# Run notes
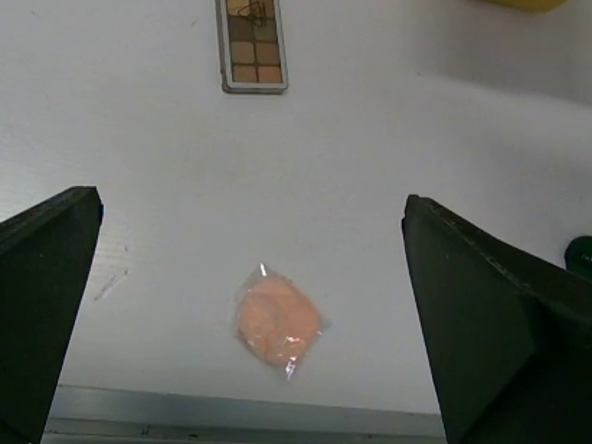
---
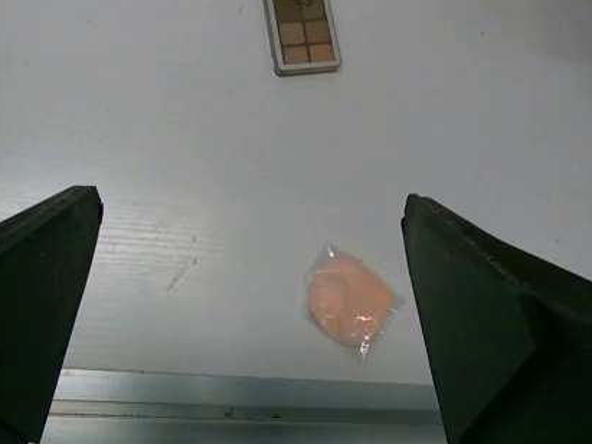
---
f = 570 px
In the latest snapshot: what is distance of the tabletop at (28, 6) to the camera 42.6 cm
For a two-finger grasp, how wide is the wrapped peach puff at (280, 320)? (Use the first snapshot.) 6.3 cm
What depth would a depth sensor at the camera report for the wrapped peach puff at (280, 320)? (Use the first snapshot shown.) 39.7 cm
